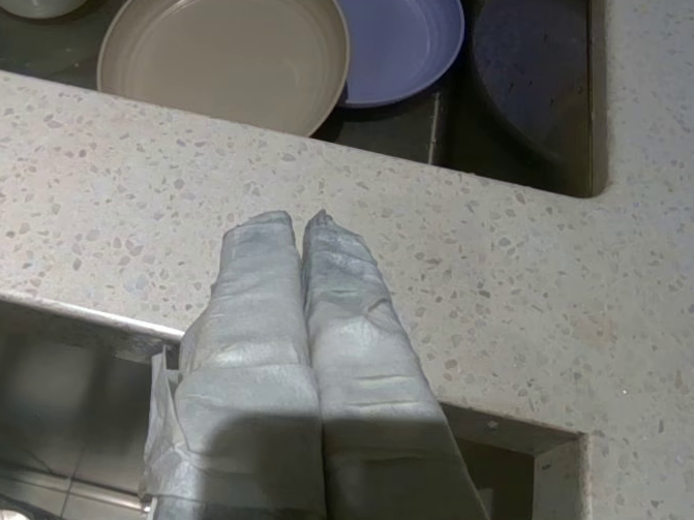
Work out how far point (159,236) is from the camera's viewpoint.

0.239 meters.

Work out how far point (111,340) is from the camera's viewpoint.

0.233 meters.

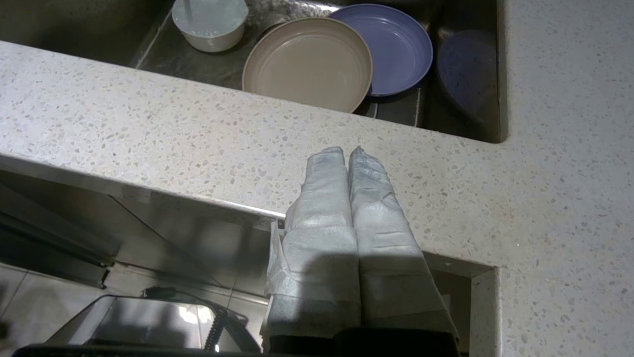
Work out how far the counter near (128,127) is from the camera's viewpoint.

0.255 meters.

Work out how far the purple plate near (395,47) is from the camera's viewpoint.

0.562 meters.

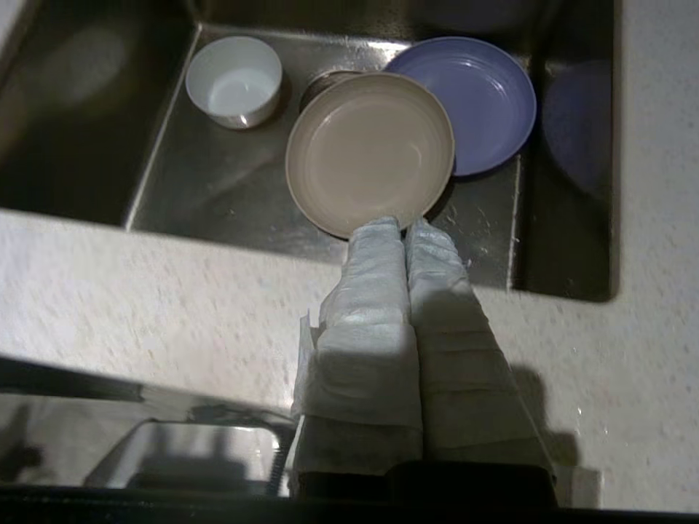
Work out how far the beige plate near (368,149) is from the camera's viewpoint.

0.534 meters.

Work out how far point (111,333) is from the camera's viewpoint.

0.305 meters.

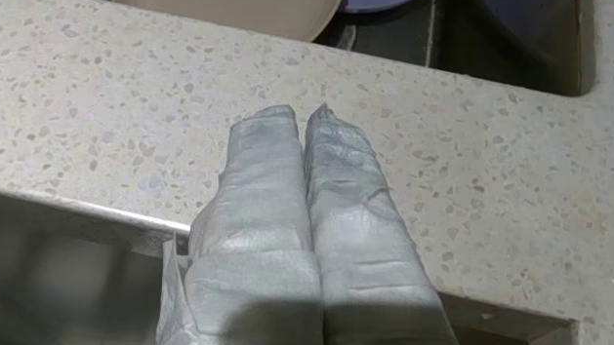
Work out how far point (567,112) is from the camera's viewpoint.

0.275 meters.

Work out how far point (476,299) is from the camera's viewpoint.

0.237 meters.

